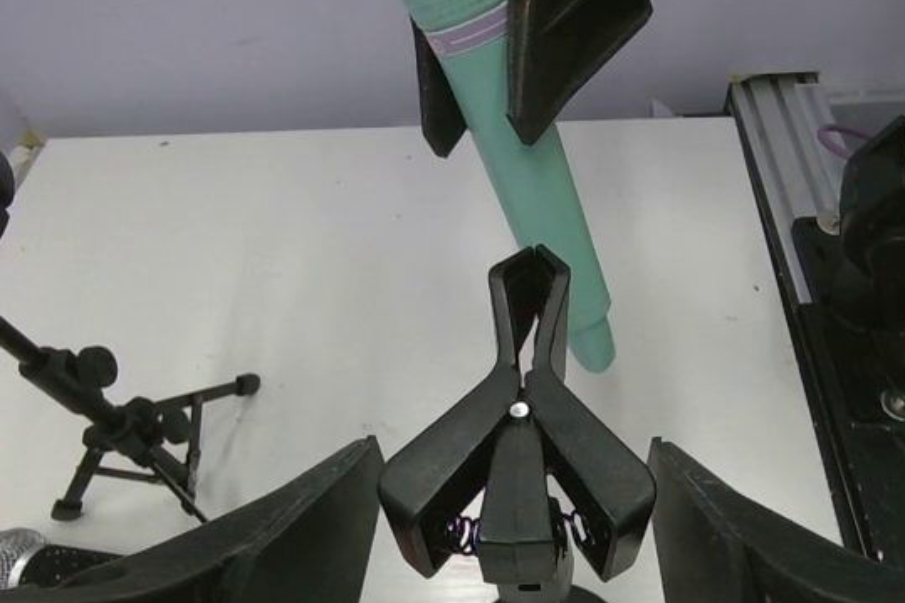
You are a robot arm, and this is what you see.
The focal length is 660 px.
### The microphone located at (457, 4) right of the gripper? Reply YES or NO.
NO

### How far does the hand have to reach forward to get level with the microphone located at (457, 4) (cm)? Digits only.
15.7

